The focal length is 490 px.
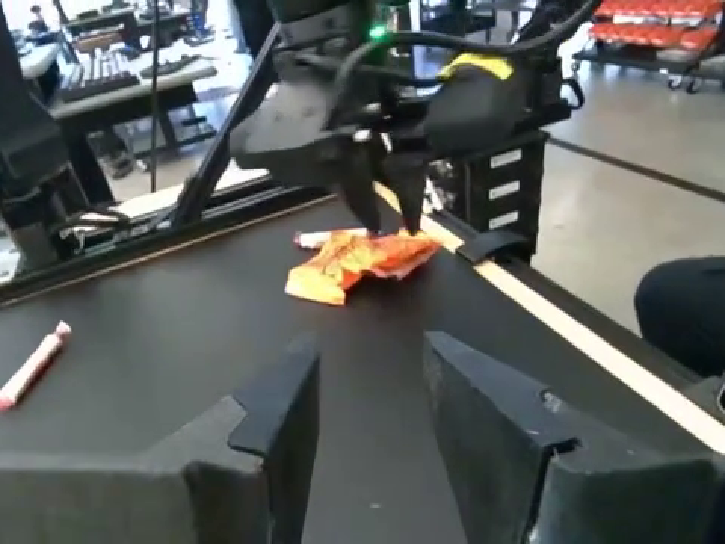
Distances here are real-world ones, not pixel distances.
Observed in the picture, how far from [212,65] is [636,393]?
3.432 ft

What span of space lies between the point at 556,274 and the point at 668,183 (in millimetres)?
864

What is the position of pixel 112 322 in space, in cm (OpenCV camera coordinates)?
(-21.2, 4.3, 40.0)

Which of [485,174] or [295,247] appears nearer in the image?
[295,247]

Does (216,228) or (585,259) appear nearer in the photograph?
(216,228)

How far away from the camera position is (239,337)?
363 mm

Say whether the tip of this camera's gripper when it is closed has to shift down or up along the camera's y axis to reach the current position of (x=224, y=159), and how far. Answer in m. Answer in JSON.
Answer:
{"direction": "up", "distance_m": 0.135}

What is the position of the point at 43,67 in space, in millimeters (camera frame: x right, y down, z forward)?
(-678, -434, 989)

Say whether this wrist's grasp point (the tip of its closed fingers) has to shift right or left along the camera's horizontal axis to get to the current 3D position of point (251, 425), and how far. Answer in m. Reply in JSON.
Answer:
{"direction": "left", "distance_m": 0.018}

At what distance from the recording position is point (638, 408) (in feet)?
0.89

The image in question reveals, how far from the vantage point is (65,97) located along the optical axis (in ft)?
3.12

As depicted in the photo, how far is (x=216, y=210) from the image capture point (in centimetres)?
52.0

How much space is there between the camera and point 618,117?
9.551 ft

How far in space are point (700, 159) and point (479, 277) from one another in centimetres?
247.3

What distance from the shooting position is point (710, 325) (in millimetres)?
694

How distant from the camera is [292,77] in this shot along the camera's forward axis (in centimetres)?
28.0

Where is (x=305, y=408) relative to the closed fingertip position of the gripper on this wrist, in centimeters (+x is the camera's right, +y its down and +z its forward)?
(-1.2, 0.3, -2.9)

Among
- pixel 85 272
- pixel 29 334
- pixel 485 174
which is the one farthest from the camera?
pixel 485 174

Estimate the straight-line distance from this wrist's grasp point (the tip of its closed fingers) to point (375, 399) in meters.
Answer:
0.20

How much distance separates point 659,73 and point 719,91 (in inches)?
20.57

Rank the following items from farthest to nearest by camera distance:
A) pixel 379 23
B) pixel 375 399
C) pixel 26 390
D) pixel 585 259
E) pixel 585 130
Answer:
pixel 585 130 → pixel 585 259 → pixel 26 390 → pixel 375 399 → pixel 379 23

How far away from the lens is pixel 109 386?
0.34 meters

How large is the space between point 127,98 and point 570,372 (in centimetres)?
100.4

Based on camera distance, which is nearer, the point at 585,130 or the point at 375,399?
the point at 375,399

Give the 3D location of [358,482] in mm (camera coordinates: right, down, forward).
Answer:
(-2, 109, 252)

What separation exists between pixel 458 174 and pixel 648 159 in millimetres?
2205

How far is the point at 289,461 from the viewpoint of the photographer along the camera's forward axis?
0.07m
